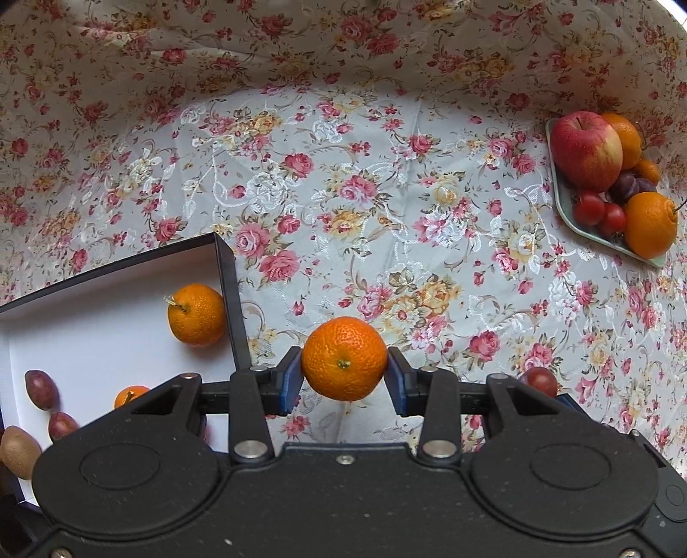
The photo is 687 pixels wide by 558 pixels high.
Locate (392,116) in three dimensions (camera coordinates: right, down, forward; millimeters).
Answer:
(43, -154, 273)

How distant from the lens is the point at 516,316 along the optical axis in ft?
0.74

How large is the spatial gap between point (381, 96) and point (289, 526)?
0.33 meters

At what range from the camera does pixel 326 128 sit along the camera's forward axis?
0.27m

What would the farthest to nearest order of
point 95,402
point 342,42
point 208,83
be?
point 208,83, point 342,42, point 95,402

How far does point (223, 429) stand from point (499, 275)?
0.24 metres

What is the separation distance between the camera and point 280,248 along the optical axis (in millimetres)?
238

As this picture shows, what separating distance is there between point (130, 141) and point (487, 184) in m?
0.37

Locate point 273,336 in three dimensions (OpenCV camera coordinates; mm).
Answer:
(-52, 40, 222)

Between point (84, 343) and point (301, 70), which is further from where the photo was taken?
point (301, 70)

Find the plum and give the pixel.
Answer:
(539, 380)

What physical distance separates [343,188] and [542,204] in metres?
0.18

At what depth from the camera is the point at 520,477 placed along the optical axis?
0.05 meters

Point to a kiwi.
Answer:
(16, 450)

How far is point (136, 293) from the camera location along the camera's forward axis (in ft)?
0.73

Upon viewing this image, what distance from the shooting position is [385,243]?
24.0cm

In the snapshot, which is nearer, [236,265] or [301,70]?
[236,265]

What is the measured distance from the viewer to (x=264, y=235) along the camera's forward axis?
9.48 inches

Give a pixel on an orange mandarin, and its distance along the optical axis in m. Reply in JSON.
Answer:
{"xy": [344, 359], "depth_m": 0.132}

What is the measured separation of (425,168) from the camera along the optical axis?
259 mm
